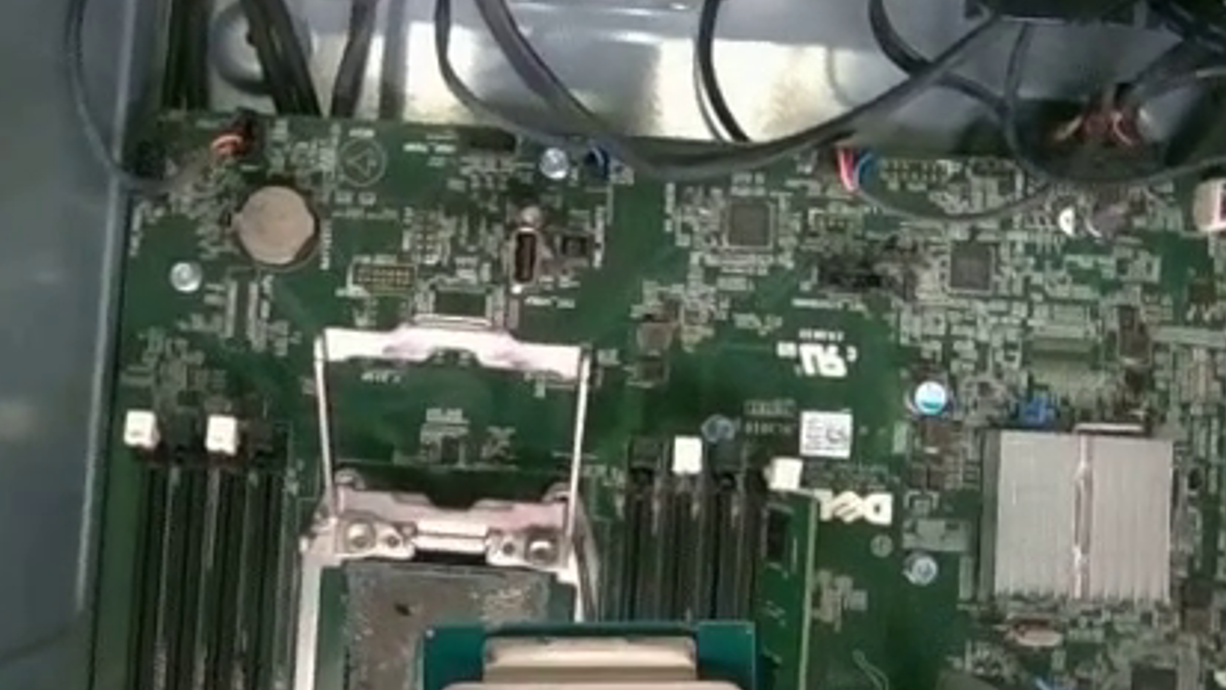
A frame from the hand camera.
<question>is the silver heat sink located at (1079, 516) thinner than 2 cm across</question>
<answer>No.</answer>
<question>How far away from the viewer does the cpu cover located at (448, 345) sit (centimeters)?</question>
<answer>Approximately 30.4 cm.</answer>
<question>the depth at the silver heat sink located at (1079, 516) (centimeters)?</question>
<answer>Approximately 29.1 cm.</answer>
